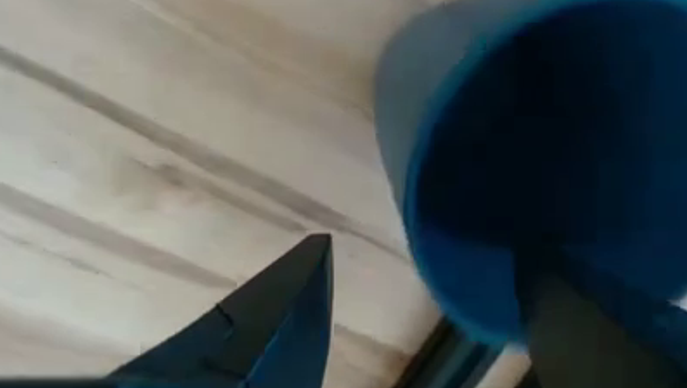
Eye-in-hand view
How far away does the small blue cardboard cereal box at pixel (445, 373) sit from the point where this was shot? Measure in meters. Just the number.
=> No small blue cardboard cereal box in this image.
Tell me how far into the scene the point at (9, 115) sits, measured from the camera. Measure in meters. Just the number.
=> 0.186
